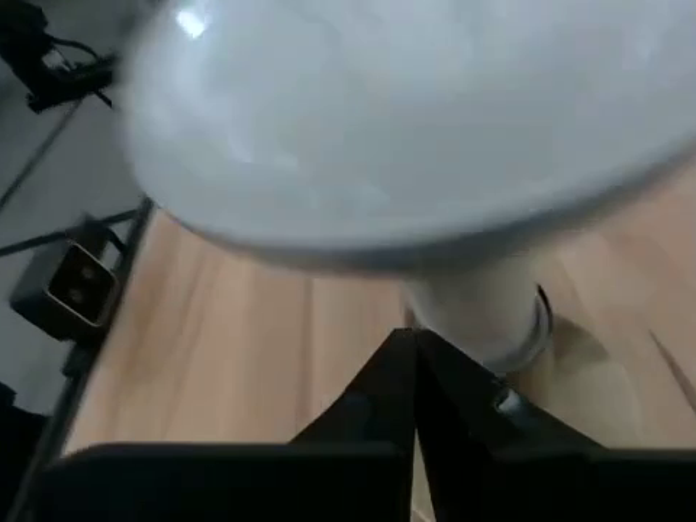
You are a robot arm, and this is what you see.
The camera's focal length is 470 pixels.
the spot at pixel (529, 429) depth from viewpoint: 0.060 metres.
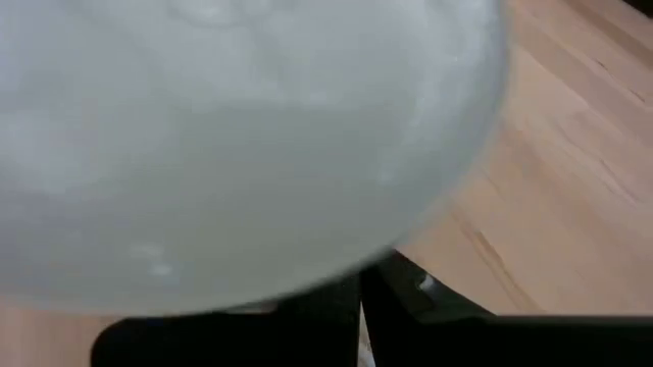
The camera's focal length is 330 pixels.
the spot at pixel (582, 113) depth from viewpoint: 0.288 metres.
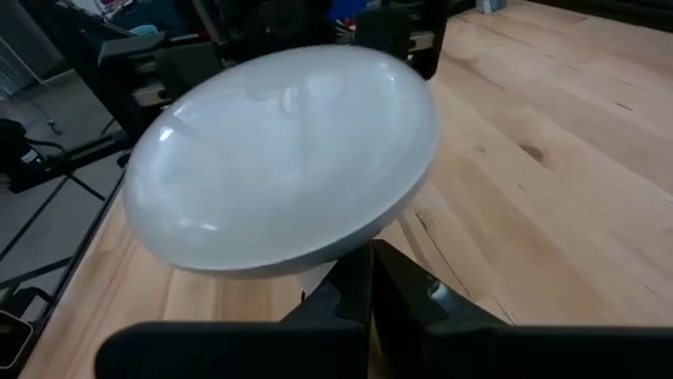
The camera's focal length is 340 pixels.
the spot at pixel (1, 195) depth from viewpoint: 2.811 metres.
